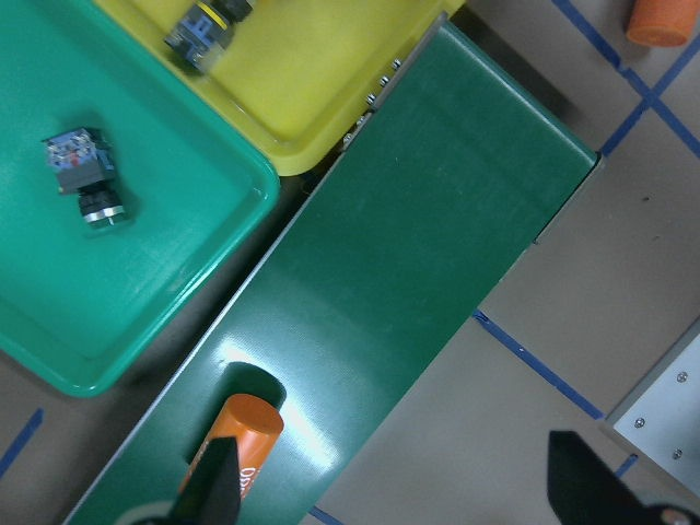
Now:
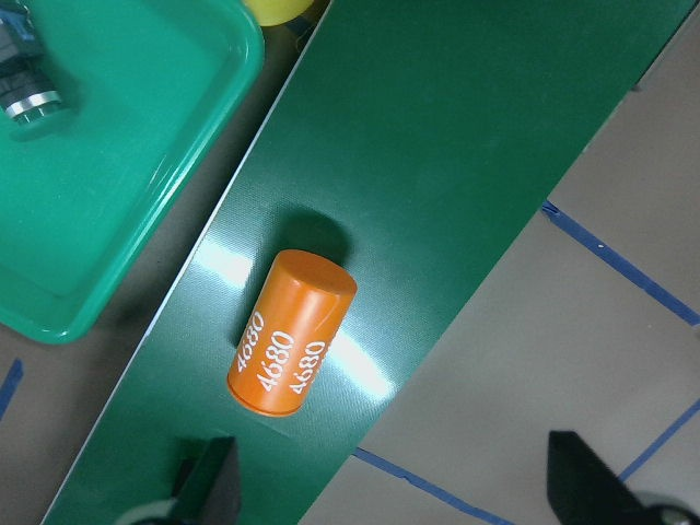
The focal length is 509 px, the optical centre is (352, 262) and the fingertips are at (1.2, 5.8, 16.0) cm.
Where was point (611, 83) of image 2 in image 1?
[514, 242]
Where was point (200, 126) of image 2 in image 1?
[223, 240]
